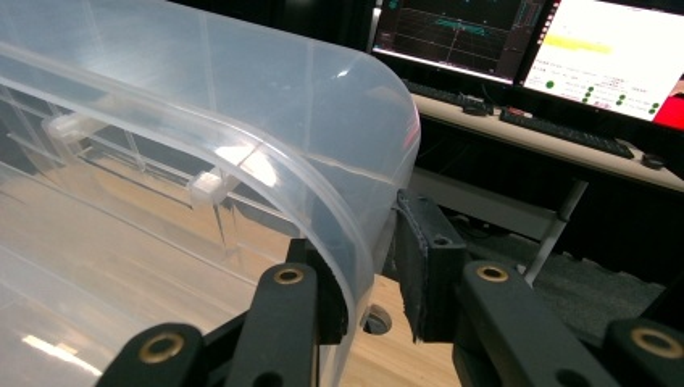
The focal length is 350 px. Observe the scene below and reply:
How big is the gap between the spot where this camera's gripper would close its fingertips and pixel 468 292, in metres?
0.049

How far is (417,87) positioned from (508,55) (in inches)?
15.38

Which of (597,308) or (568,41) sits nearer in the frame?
(568,41)

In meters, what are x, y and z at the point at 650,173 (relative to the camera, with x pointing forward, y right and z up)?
(1.018, 0.910, 0.063)

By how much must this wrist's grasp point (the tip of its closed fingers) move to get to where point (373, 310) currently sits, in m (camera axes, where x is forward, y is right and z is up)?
(0.321, 0.032, -0.135)

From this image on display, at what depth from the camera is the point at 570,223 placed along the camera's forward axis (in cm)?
194.0

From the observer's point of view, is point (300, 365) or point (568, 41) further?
point (568, 41)

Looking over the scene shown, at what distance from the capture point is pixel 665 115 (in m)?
1.280

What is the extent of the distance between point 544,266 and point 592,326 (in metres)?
0.405

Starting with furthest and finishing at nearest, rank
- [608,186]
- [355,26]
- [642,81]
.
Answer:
[355,26], [642,81], [608,186]

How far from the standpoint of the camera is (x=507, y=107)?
147.9 centimetres

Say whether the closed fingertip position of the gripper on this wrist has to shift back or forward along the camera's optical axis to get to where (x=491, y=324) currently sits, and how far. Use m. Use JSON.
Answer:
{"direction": "back", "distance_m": 0.056}

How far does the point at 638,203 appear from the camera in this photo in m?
1.810

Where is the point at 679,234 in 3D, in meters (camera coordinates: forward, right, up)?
(1.813, 1.768, -0.208)

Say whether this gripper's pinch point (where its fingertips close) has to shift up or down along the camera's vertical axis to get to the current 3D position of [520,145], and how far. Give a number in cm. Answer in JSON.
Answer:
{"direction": "up", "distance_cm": 14.7}

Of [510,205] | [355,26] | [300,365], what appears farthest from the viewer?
[355,26]

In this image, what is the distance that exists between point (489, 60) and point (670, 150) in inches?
30.86

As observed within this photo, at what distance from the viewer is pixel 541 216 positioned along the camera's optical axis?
60.83 inches

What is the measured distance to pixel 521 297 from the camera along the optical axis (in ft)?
0.203

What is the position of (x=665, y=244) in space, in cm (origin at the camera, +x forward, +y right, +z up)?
(185.1, 173.0, -26.4)

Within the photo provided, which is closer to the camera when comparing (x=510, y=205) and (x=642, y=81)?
(x=642, y=81)

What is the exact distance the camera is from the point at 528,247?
1957 millimetres

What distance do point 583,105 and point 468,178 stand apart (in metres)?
0.684

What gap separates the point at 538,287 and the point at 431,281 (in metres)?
1.904

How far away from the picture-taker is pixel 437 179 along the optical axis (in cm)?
167.8

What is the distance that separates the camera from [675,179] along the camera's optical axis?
39.71 inches

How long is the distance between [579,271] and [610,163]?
3.696 feet
